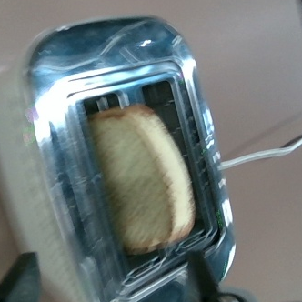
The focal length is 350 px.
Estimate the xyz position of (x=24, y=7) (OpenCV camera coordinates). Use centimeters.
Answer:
(-14.7, -16.6, 39.4)

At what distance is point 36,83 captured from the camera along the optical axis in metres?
0.226

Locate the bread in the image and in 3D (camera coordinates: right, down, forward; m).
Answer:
[141, 179], at (-0.007, 0.020, 0.252)

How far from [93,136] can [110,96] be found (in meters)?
0.031

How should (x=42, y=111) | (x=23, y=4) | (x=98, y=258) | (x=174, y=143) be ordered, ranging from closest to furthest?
1. (x=42, y=111)
2. (x=98, y=258)
3. (x=174, y=143)
4. (x=23, y=4)

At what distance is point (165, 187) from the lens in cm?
24.3

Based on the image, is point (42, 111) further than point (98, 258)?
No

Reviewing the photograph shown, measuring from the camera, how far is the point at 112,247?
0.836 ft

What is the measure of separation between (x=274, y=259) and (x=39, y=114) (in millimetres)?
554

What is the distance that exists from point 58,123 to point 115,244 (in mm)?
95

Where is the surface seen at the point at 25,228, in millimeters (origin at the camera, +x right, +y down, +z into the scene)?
(-133, 82, 369)

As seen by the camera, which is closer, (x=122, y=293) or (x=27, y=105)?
(x=27, y=105)

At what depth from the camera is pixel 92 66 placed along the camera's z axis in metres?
0.243

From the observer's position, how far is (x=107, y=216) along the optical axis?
0.828ft

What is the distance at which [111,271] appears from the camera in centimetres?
25.4

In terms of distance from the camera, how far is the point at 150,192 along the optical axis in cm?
25.1

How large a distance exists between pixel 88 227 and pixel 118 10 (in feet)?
1.080

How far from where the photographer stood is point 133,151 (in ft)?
0.823
